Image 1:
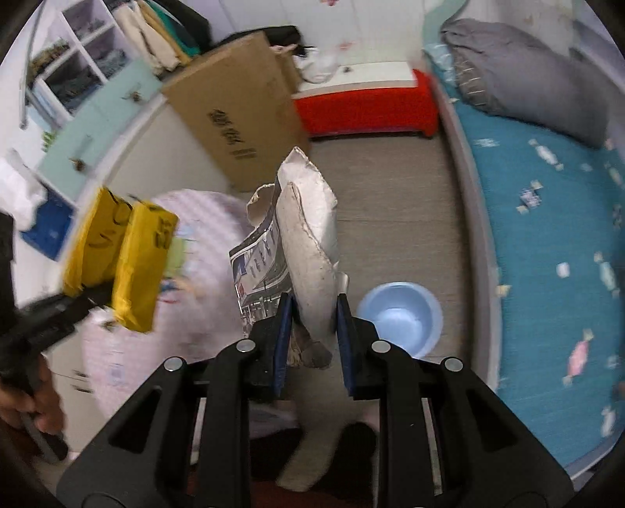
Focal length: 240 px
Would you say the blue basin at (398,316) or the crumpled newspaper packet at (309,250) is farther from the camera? The blue basin.
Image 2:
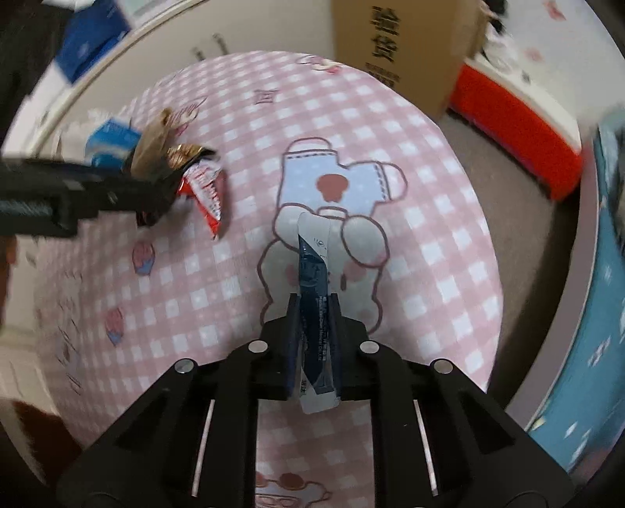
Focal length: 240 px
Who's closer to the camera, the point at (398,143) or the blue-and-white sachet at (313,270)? The blue-and-white sachet at (313,270).
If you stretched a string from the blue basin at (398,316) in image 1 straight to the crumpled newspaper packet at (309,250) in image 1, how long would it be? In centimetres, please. Approx. 85.8 cm.
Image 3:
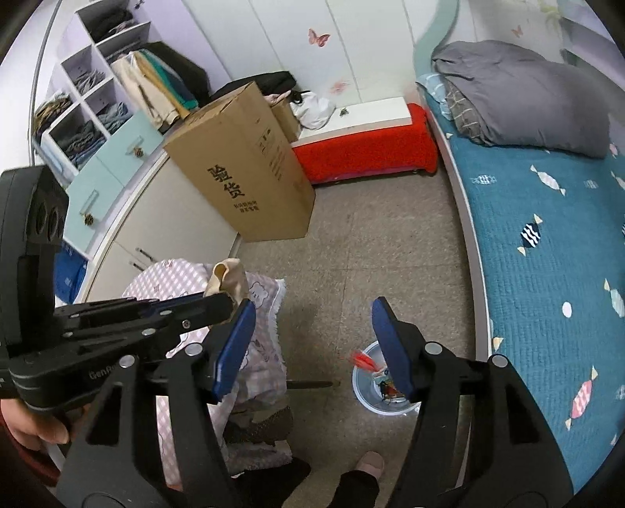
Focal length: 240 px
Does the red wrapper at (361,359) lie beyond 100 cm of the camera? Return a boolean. False
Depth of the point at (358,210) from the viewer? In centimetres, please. Approx. 136.1 cm.
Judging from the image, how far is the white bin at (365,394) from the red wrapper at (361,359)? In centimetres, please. Approx. 12.6 cm.
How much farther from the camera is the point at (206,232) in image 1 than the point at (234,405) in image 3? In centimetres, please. 8.2 cm.
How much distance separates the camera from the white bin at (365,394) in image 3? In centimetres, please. Approx. 63.3 cm.
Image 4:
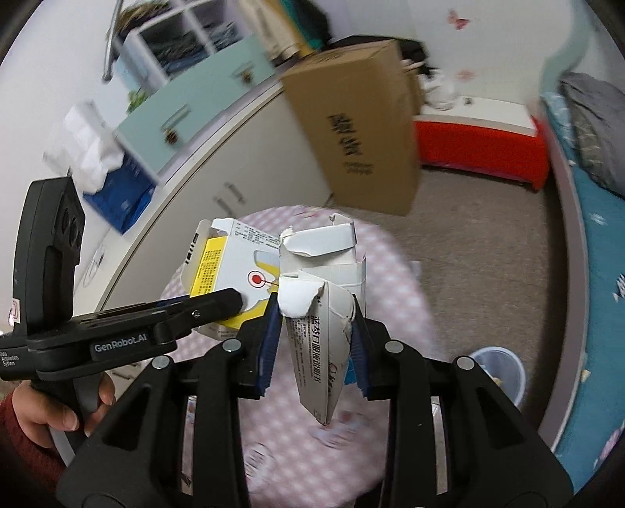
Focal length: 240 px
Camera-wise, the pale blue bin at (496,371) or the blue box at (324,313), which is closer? The blue box.
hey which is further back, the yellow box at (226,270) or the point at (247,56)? The point at (247,56).
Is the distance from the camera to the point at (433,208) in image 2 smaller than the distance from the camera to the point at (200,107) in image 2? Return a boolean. True
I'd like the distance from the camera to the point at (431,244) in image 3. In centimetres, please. Approx. 106.8 cm.
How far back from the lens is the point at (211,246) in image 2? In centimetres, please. Approx. 14.9 cm.
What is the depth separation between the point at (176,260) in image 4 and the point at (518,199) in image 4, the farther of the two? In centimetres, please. Approx. 23.7 cm.
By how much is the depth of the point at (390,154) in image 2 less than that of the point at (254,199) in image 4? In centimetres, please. 81.5 cm.
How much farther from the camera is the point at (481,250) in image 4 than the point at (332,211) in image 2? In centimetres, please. 79.6 cm.
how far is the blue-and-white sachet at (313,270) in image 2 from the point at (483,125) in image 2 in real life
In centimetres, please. Approx. 126.4 cm.
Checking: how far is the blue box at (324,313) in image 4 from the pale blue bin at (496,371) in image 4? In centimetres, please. Approx. 87.4 cm.
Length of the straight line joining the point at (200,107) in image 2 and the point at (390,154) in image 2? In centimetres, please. Approx. 19.1 cm.
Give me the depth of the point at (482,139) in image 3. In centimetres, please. Approx. 69.4 cm.
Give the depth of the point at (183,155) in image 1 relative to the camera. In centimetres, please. Approx. 104.0 cm.
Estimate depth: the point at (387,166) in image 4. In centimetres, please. Approx. 101.9 cm.
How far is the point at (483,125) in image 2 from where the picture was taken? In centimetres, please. Approx. 87.2 cm.
